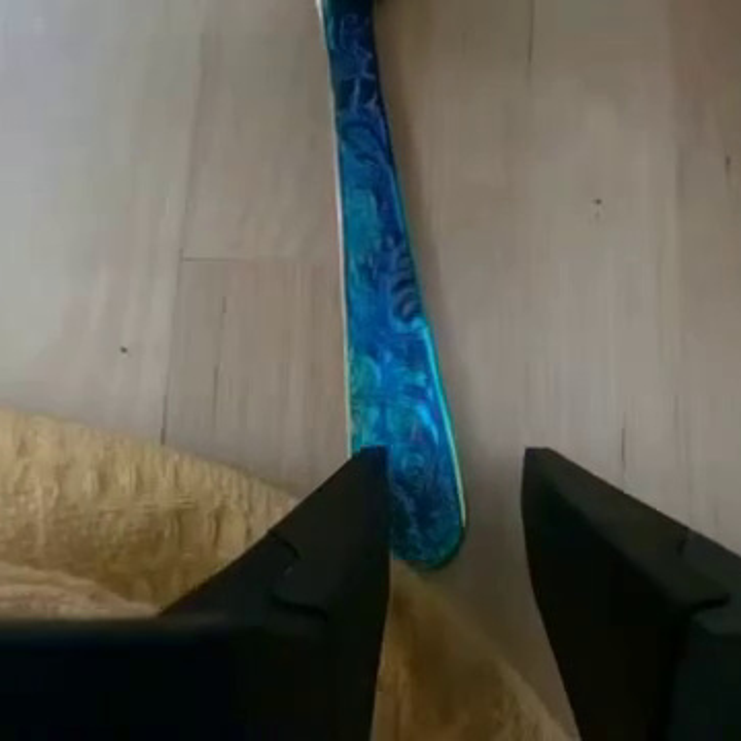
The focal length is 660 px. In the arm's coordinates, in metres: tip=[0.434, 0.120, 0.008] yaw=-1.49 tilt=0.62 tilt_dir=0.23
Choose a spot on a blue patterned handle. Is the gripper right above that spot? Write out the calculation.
Blue patterned handle: pixel (396, 390)
Going straight down, the gripper lands at: (457, 486)
Gap right in the picture ≈ -0.011 m
Gap up in the picture ≈ 0.017 m
Picture right, in the arm's axes = (cos(yaw), sin(yaw)) = (cos(-1.49), sin(-1.49)) = (0.081, -0.997)
Picture up, in the arm's axes = (-sin(yaw), cos(yaw)) = (0.997, 0.081)
Move = gap right × picture right + gap up × picture up = -0.011 × (0.081, -0.997) + 0.017 × (0.997, 0.081) = (0.016, 0.012) m
New position = tip + move = (0.434, 0.120) + (0.016, 0.012) = (0.450, 0.132) m
Distance to move = √(0.016² + 0.012²) = 0.02000 m
Lined up (within 0.02 m)? 0.02000 ≥ 0.02, so no
